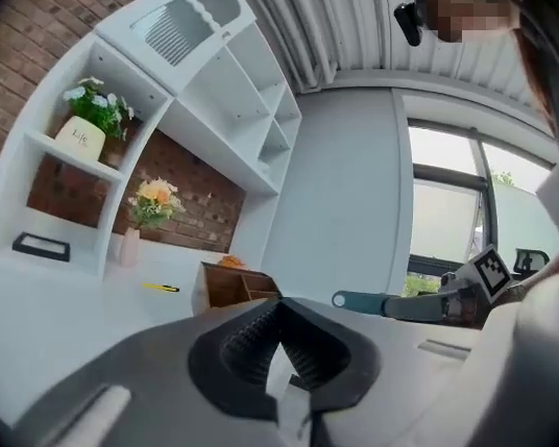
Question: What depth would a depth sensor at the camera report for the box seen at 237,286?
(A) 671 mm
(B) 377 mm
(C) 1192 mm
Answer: (B) 377 mm

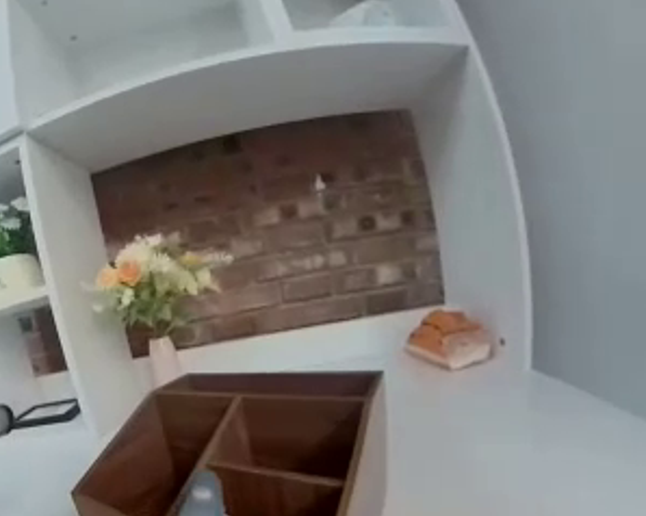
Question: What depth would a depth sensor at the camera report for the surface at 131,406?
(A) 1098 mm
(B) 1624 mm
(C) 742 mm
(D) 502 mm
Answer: (D) 502 mm

